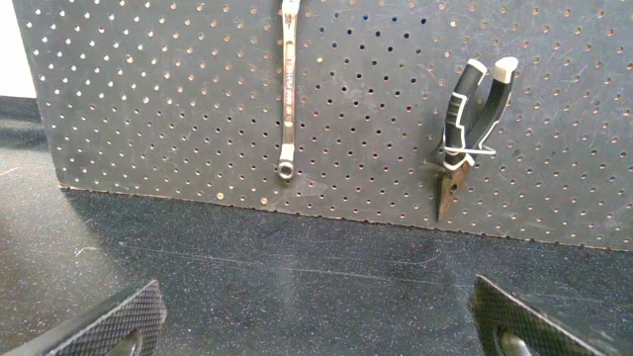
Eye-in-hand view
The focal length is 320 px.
distance camera to the spot at pixel column 383, row 185 ... 35 cm
depth reading for the spot at pixel column 500, row 188 ... 33 cm
the spot at pixel column 563, row 126 or the spot at pixel column 20, row 99 farther away ... the spot at pixel column 20, row 99
direct distance the spot at pixel column 383, row 185–the spot at pixel column 563, row 126 ... 18 cm
camera depth of the spot at pixel column 594, row 94 ... 29 cm
nearer to lens (the spot at pixel column 444, row 311 / the spot at pixel column 516, row 263) ... the spot at pixel column 444, row 311
spatial distance the spot at pixel column 594, row 94 to the spot at pixel column 444, row 311 ... 24 cm
